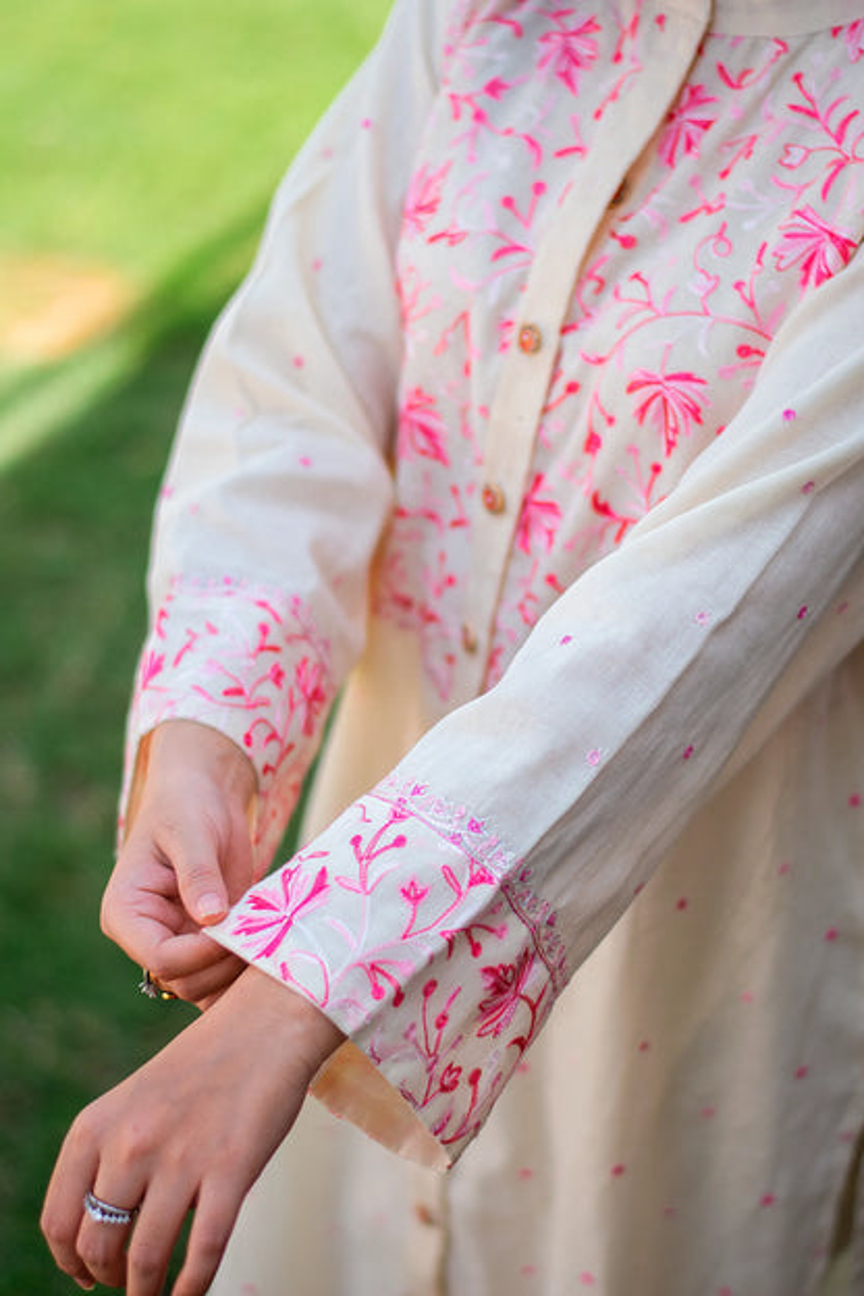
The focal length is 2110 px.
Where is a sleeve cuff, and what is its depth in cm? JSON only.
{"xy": [412, 952], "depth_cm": 94.6}
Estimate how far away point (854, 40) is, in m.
1.047
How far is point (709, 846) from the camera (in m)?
1.169
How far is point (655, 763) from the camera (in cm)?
99.2
